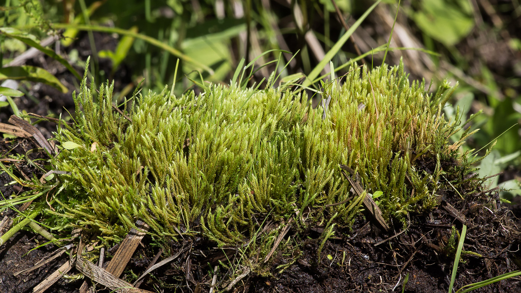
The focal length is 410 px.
What is the longest dimension of the dense moss mat near 252,159? Measure in cm. roughly 19.4 cm
Tell me how long the brown twig near 278,240 is, end to end. Measure in cm. roughly 4.2 cm
Could you estimate how far the flattened straw piece near 126,249 is from the camera? Measure in cm. roughly 18.3 cm
Guess how far the dense moss mat near 252,159 is from the lens. Measure in cm. roughly 19.1 cm
From the camera, how far is the brown twig near 278,240? Measure in cm. roughly 18.5 cm
I'm about to grab the flattened straw piece near 126,249. How wide is it? Measure in cm. roughly 0.7 cm
